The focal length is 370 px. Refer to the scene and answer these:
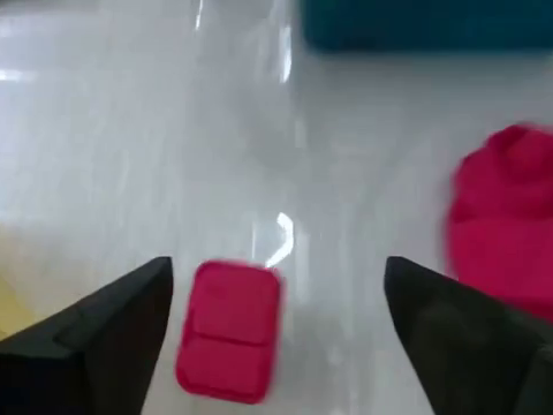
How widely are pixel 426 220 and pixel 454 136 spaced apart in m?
0.084

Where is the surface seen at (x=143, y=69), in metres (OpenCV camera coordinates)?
(-0.129, -0.133, 0.351)

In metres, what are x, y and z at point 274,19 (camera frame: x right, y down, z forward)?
(-0.002, -0.191, 0.379)

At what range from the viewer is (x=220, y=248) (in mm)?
290

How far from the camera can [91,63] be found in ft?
1.158

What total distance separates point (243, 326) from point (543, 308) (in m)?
0.197

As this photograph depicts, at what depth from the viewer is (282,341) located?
267mm

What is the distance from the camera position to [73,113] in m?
0.331

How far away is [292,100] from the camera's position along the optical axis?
0.342 metres

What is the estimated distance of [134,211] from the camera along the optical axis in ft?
0.979

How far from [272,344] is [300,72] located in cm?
26.0

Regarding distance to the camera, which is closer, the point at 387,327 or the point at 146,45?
the point at 387,327

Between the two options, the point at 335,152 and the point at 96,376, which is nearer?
the point at 96,376

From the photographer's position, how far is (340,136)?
12.97 inches

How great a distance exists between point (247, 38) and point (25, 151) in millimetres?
233

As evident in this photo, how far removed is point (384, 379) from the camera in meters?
0.260
